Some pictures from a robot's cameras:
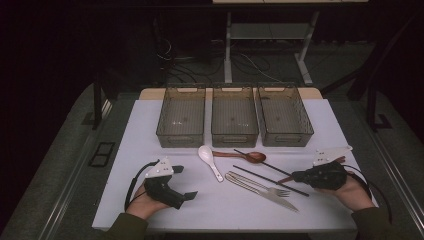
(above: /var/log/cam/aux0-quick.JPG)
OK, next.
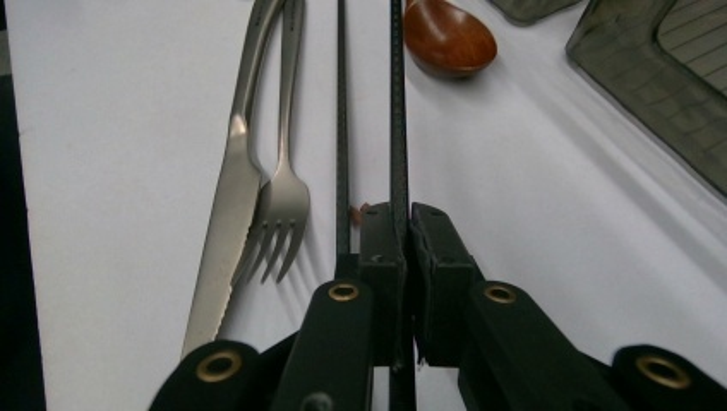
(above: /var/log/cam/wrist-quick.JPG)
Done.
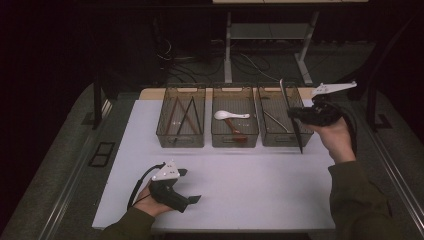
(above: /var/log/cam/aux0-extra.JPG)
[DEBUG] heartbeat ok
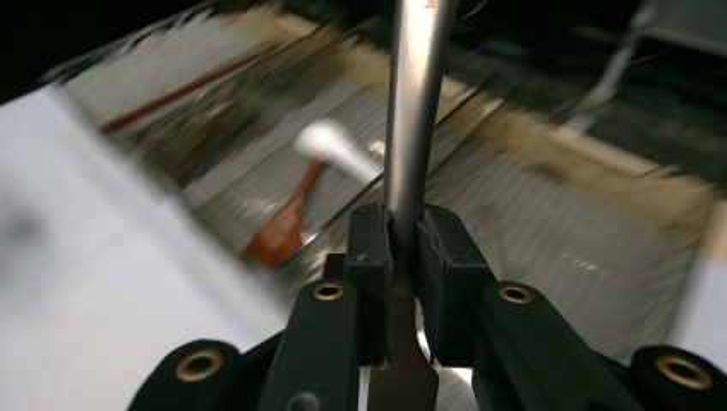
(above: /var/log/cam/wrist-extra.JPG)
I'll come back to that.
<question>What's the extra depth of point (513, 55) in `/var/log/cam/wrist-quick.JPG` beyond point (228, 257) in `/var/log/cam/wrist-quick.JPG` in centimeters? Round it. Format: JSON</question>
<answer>{"answer_cm": 5}</answer>
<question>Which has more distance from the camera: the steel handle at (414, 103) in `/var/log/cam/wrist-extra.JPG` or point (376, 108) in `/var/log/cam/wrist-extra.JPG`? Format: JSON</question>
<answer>{"answer": "point (376, 108) in `/var/log/cam/wrist-extra.JPG`"}</answer>
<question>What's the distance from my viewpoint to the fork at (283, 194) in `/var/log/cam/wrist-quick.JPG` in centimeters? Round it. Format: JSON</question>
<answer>{"answer_cm": 16}</answer>
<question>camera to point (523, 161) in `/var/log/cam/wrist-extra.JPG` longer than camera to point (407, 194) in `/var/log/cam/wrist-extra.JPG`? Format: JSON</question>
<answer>{"answer": true}</answer>
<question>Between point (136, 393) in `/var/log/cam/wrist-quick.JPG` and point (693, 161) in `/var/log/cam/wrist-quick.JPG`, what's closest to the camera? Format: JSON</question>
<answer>{"answer": "point (136, 393) in `/var/log/cam/wrist-quick.JPG`"}</answer>
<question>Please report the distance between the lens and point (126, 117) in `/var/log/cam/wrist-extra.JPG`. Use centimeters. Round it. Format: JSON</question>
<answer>{"answer_cm": 42}</answer>
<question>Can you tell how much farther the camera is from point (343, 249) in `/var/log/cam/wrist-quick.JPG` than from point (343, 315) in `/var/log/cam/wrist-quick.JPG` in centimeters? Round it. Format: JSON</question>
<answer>{"answer_cm": 9}</answer>
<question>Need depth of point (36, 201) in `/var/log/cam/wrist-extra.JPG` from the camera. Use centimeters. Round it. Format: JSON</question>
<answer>{"answer_cm": 36}</answer>
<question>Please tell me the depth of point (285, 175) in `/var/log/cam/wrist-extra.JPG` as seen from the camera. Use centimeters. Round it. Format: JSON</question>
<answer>{"answer_cm": 36}</answer>
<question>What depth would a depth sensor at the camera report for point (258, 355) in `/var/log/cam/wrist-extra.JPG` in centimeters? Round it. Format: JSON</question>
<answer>{"answer_cm": 6}</answer>
